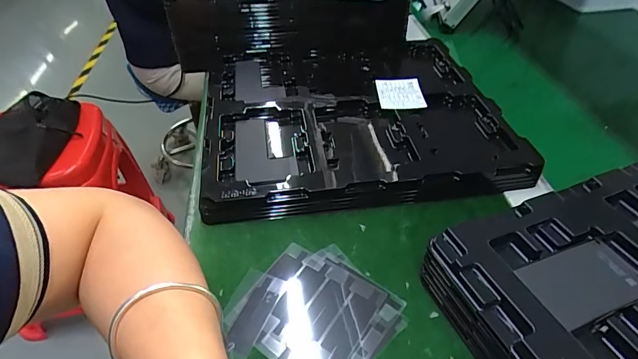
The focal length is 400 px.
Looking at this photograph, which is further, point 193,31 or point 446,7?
point 446,7

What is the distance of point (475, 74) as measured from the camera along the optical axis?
2.235 feet

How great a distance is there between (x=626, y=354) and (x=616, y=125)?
930 mm

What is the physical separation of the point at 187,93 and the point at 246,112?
2.457 ft

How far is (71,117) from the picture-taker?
91.0cm

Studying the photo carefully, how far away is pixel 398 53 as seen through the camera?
569 mm

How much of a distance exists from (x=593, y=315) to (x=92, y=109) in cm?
107.7

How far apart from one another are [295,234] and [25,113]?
0.842 metres

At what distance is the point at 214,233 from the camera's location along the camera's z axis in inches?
13.74

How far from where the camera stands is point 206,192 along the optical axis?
1.135 ft

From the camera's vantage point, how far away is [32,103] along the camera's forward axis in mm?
905

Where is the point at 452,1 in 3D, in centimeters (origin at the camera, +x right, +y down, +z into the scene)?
(21.7, -28.8, 64.4)

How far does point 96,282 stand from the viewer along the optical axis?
0.247 metres

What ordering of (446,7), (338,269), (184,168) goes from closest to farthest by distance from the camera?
1. (338,269)
2. (446,7)
3. (184,168)

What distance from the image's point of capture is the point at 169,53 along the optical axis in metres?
0.921

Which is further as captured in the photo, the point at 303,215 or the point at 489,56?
the point at 489,56

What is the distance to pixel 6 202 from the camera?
0.762 ft

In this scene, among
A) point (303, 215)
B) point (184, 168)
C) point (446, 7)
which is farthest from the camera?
point (184, 168)

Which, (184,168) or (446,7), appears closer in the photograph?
(446,7)

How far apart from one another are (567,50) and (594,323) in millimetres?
714

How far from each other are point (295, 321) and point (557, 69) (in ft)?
2.743

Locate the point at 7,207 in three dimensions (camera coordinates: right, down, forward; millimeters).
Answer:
(-181, 16, 230)

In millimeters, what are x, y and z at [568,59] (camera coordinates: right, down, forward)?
(504, -241, 800)
